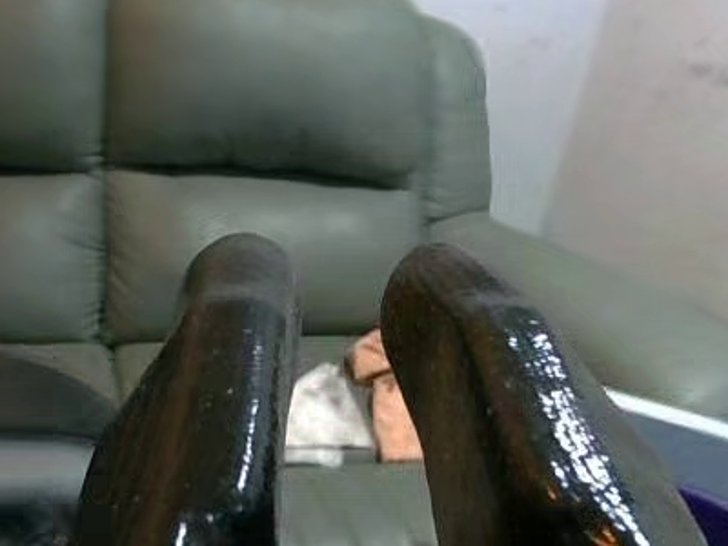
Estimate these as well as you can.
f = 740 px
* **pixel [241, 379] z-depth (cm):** 6.5
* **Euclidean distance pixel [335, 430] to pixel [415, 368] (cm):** 84.8
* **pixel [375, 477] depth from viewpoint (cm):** 85.8
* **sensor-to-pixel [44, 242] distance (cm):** 94.1
